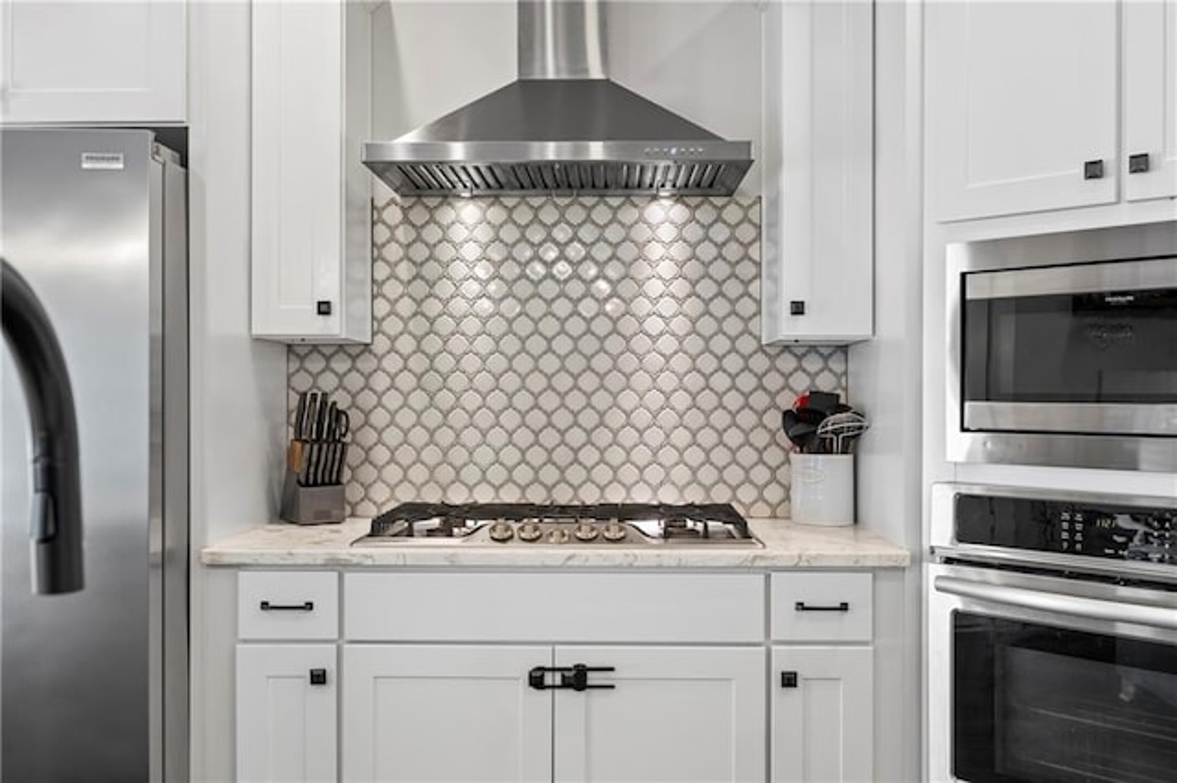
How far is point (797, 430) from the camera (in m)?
2.477
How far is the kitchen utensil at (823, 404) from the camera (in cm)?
248.0
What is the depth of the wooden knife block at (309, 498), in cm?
243.0
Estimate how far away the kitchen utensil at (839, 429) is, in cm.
240.2
